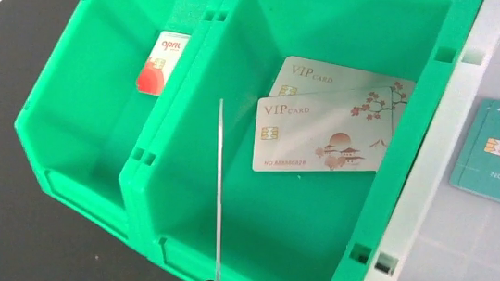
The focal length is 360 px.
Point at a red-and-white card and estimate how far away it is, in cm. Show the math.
Location: (161, 62)
Endpoints: (145, 92), (176, 33)
Apparent span = √((176 - 145)² + (92 - 33)²) = 67 px
True span ≈ 5.6 cm
Depth = focal length × true span / apparent span = 360 × 5.6 / 67 = 30.1 cm
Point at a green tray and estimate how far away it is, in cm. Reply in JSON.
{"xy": [182, 146], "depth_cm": 20.1}
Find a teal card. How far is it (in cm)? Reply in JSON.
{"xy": [483, 155], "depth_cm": 19.4}
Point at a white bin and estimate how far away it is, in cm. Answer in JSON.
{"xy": [432, 271], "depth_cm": 19.2}
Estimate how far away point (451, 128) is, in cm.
13.7
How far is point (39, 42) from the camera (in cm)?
40.1
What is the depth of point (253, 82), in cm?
23.9
